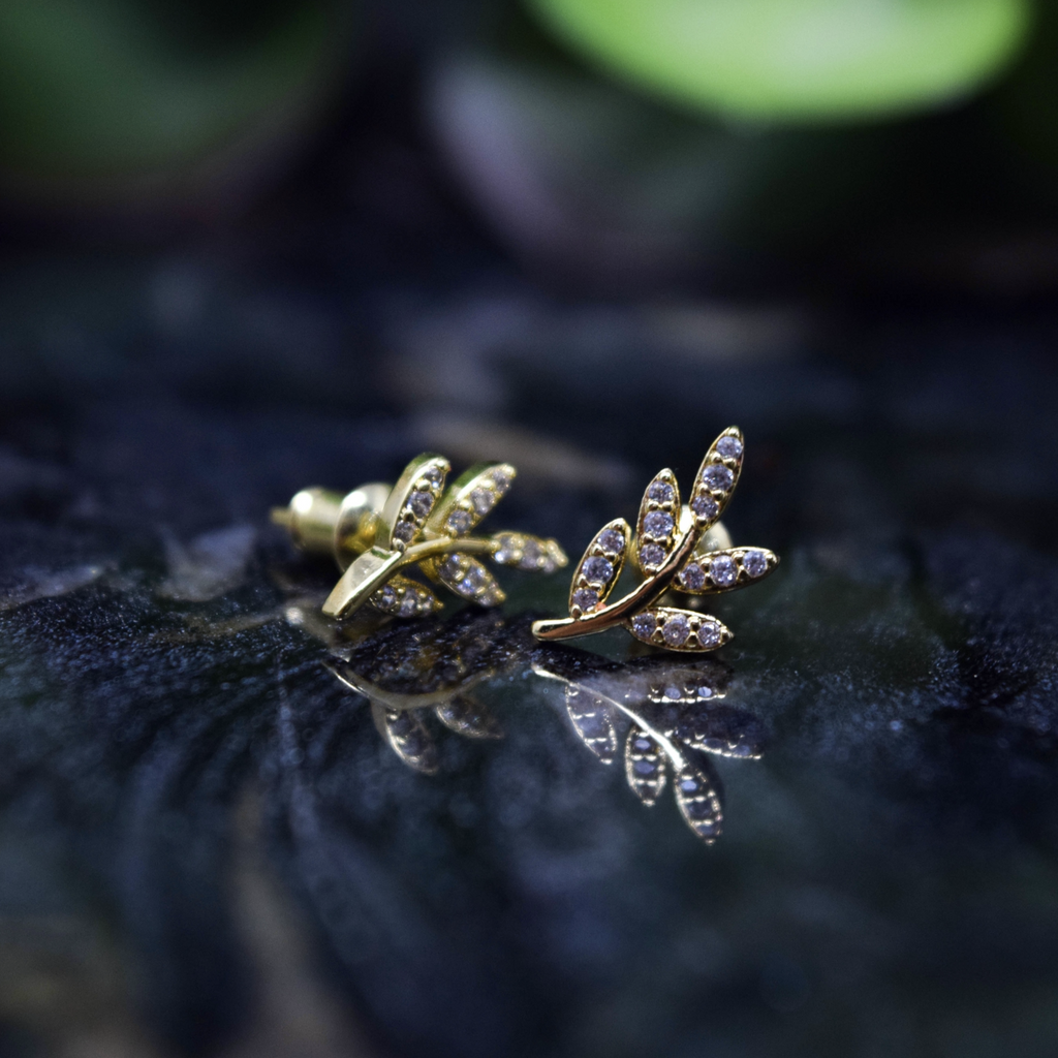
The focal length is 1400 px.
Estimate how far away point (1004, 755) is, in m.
0.056
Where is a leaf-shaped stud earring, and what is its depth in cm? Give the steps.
Position in the image: (413, 537)
Edges: (291, 537), (556, 541)
Span in pixels = sqrt((556 - 291)^2 + (541 - 537)^2) = 265 px
Physical span ≈ 1.3 cm
Depth = focal length * physical span / span in pixels = 1400 * 1.3 / 265 = 6.9 cm
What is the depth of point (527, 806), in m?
0.054
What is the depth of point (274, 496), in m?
0.080
